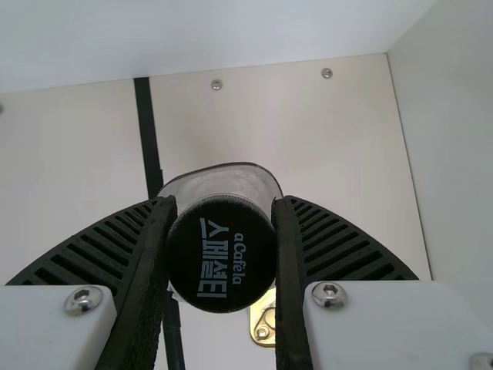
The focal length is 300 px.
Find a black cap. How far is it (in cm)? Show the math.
Location: (221, 240)
Edges: (221, 195), (221, 312)
Size in the image = 312 - 195 = 117 px
Physical size ~ 4.0 cm
Depth = focal length * physical size / size in the image = 300 * 4.0 / 117 = 10.3 cm
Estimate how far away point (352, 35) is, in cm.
34.3
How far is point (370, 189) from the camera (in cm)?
37.0
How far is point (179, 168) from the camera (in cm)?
35.6
